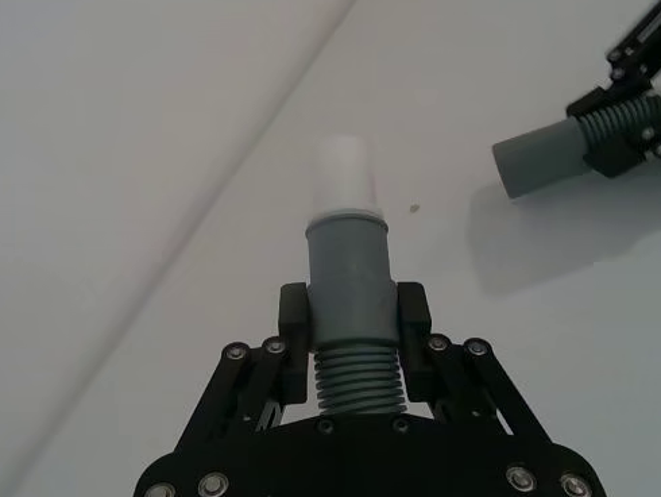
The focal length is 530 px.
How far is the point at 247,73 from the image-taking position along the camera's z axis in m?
0.459

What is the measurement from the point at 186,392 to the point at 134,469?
0.173 feet

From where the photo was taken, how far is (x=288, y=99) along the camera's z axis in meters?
0.472

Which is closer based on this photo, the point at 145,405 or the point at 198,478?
the point at 198,478

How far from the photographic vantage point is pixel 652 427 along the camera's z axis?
0.192 m

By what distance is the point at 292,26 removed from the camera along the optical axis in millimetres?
486

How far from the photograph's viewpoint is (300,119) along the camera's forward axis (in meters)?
0.447

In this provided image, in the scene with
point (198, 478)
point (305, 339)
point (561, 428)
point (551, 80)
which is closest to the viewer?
point (198, 478)

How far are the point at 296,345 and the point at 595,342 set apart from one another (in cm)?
14.3

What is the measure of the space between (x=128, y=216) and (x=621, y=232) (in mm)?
342

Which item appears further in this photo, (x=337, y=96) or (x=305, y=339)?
(x=337, y=96)

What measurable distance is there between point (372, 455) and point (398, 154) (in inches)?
11.14

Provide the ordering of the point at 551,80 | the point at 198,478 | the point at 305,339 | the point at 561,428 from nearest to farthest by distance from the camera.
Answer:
1. the point at 198,478
2. the point at 305,339
3. the point at 561,428
4. the point at 551,80

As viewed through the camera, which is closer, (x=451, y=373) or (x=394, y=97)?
(x=451, y=373)

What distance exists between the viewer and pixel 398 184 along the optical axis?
344mm

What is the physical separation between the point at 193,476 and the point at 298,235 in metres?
0.268

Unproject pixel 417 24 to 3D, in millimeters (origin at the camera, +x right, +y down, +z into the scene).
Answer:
(74, -189, 445)

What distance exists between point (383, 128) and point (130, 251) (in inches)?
8.74

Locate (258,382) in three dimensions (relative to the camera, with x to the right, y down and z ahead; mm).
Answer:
(-18, 33, 129)

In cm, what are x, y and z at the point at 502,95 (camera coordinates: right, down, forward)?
(11.3, -10.1, 34.7)

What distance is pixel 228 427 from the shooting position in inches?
4.84

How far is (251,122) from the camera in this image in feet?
1.546

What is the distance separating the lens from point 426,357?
142 mm
